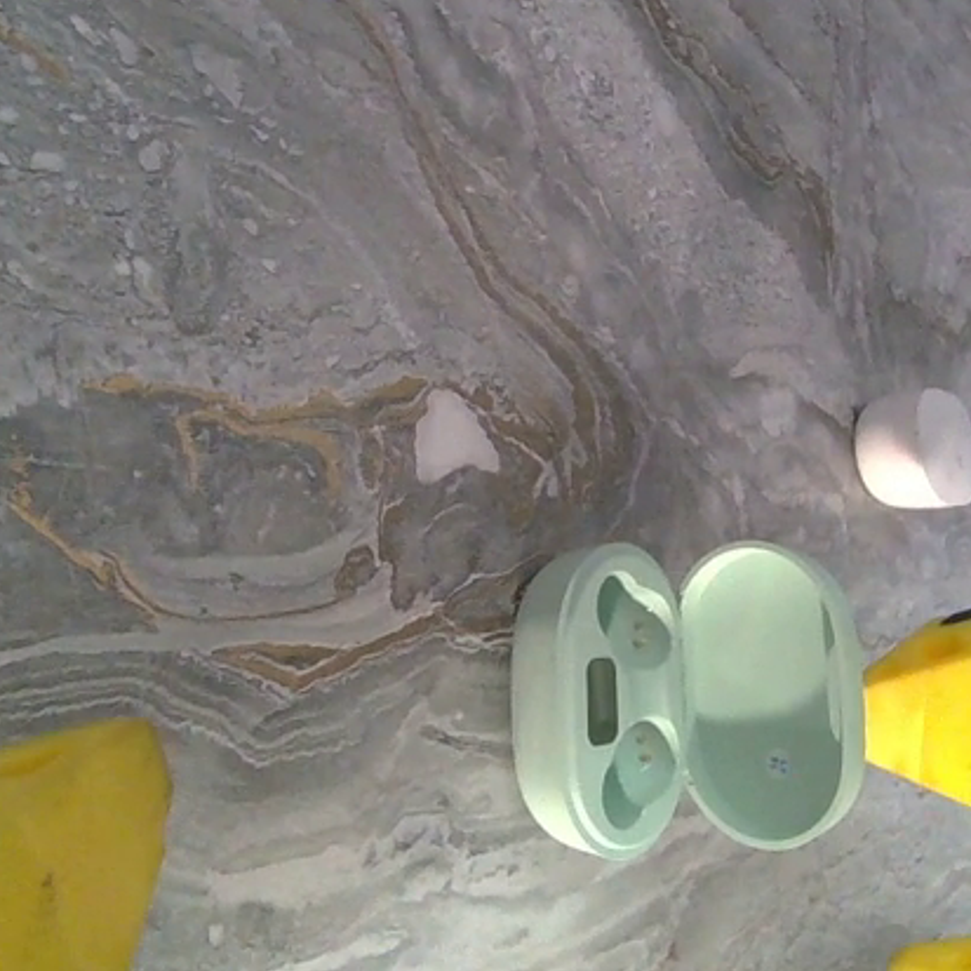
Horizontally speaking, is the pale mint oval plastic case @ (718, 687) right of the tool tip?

yes

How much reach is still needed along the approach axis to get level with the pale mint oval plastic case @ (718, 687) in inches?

~3.1 inches

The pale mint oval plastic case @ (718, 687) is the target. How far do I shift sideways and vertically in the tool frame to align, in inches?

right by 1.2 inches, down by 2.4 inches

